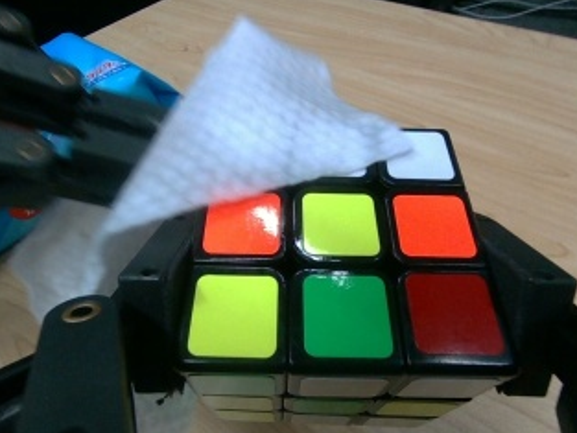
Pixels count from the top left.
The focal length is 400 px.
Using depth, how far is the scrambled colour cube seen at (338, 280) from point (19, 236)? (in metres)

0.25 metres

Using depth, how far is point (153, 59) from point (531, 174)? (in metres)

0.36 metres

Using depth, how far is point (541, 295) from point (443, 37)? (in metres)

0.39 metres

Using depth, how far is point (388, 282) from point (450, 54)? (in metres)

0.36 metres

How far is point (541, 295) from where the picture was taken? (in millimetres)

69 millimetres

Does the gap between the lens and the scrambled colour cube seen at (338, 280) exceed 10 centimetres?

No

